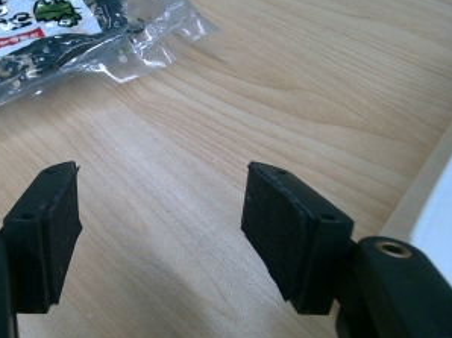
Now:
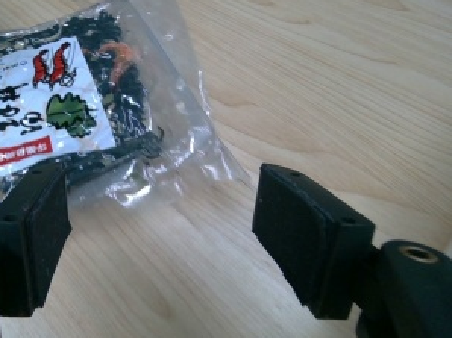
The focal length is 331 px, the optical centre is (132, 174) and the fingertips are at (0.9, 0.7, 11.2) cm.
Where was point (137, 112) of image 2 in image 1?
[118, 9]
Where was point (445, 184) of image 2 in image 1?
[420, 117]
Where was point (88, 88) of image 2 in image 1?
out of view
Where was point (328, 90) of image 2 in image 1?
[305, 38]
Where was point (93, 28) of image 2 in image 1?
out of view
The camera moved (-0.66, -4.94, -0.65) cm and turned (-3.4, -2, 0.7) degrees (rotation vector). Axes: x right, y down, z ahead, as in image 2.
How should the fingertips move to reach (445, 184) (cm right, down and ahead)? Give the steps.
In image 1: (420, 117)
Lens distortion: small
Without the rotation = (420, 117) rotated by (3.4, 2, -0.7) degrees = (444, 91)
Parallax in y = 91 - 184 = -93 px
Pixels from centre = 91 - 174 = -83 px
Depth = (focal length · move down - pixels from centre · move ahead) / parallax = (331 · (-4.94) - (-83) · (-0.65)) / (-93) = (-1635.14 - 53.95) / (-93) = -1689.09 / (-93) = 18.2 cm
Right of the camera = (x - centre x) · depth / focal length = (445 - 132) · 18.2 / 331 = 17.2 cm
Down from the camera = (y - centre y) · depth / focal length = (184 - 174) · 18.2 / 331 = 0.5 cm
Offset = (right, down, depth) - fingertips = (17.2, 0.5, 18.2) - (0.9, 0.7, 11.2) = (16.3, -0.2, 7.0) cm
Is that point where the fingertips would close? no
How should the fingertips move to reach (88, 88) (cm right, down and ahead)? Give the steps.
In image 1: out of view, so can't triangulate
Depth by eye ≈ 20.1 cm
Right of the camera = (x - centre x) · depth / focal length = (88 - 132) · 20.1 / 331 = -2.7 cm
Down from the camera = (y - centre y) · depth / focal length = (88 - 174) · 20.1 / 331 = -5.2 cm
Offset = (right, down, depth) - fingertips = (-2.7, -5.2, 20.1) - (0.9, 0.7, 11.2) = (-3.6, -5.9, 8.9) cm
Is that point where the fingertips would close? no
